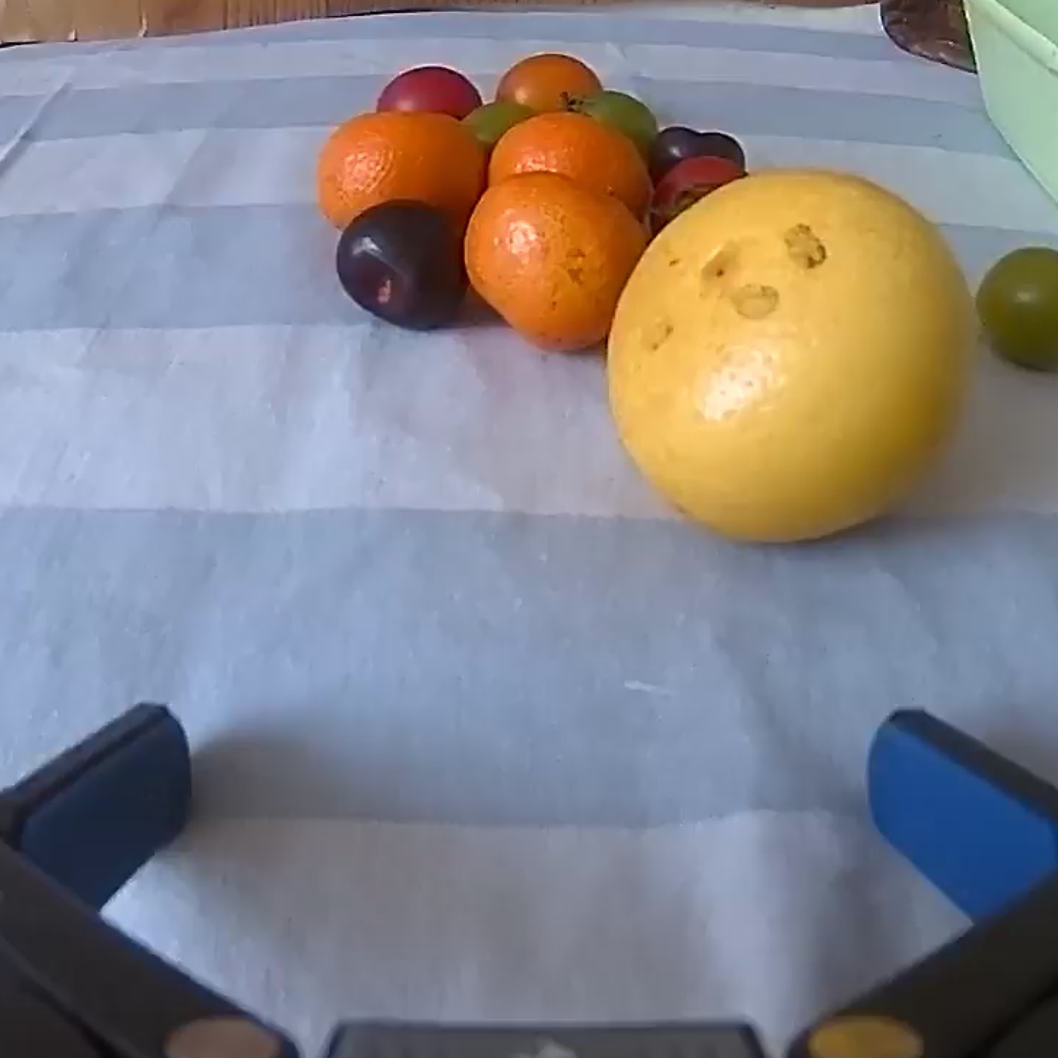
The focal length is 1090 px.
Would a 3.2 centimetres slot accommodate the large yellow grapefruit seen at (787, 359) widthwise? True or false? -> false
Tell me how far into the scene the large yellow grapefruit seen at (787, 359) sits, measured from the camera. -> From the viewpoint of this photo, the large yellow grapefruit seen at (787, 359) is 0.156 metres away.
